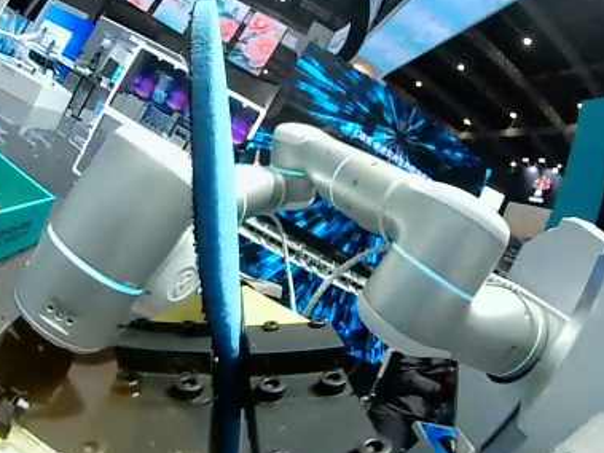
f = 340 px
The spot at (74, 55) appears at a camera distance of 4.89 m.
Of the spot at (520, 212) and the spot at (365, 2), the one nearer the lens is the spot at (365, 2).
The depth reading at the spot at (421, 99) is 7.31 m.
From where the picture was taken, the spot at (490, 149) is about 7.18 m away.
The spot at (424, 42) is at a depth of 4.59 m.
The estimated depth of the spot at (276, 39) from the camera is 6.37 m.
